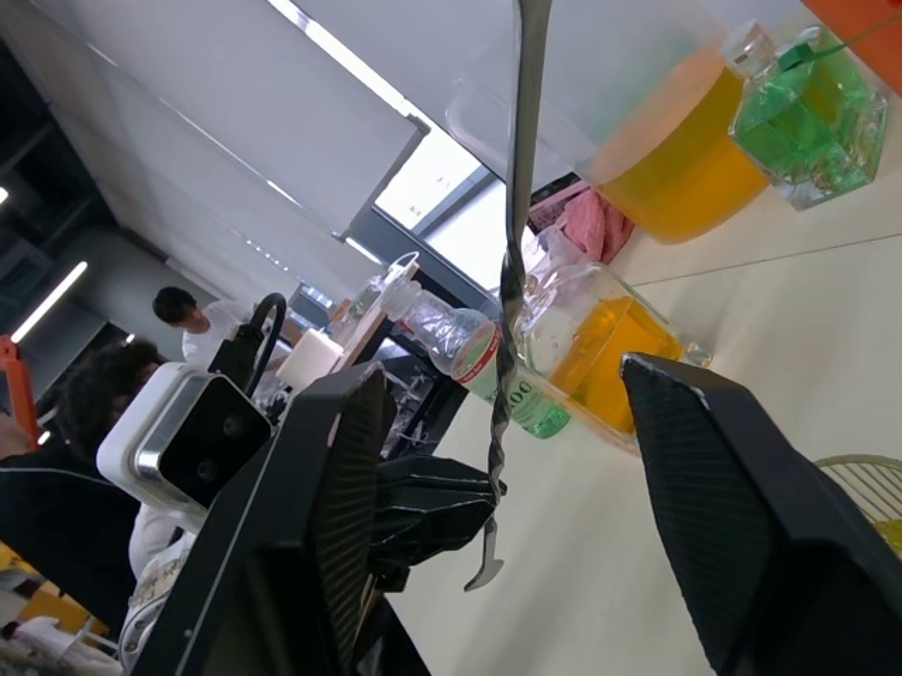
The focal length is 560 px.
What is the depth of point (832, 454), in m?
0.276
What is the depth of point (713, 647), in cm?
7.3
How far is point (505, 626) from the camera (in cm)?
40.3
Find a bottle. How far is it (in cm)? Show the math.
Pixel: (809, 123)
Edge pixels: (733, 33), (867, 183)
Size in pixels = √((867 − 733)² + (183 − 33)²) = 201 px
Actual size ≈ 14.2 cm
Depth = focal length × actual size / size in pixels = 560 × 14.2 / 201 = 39.6 cm
